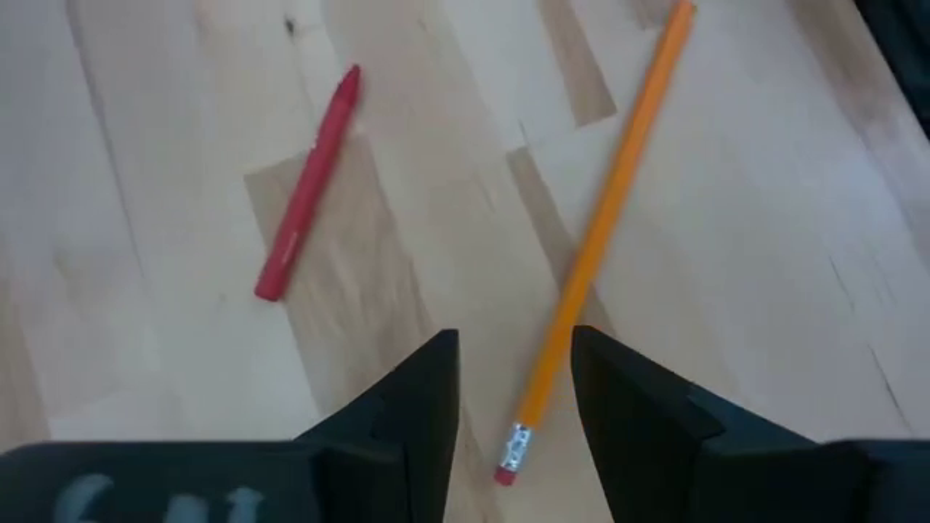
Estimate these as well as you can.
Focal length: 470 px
I want a half-size crop that excludes the red crayon. Which half do I discard, right or left?
Options: left | right
-> left
Would panning the wrist camera slightly right bring the red crayon nearer the image centre?
Options: no | yes
-> no
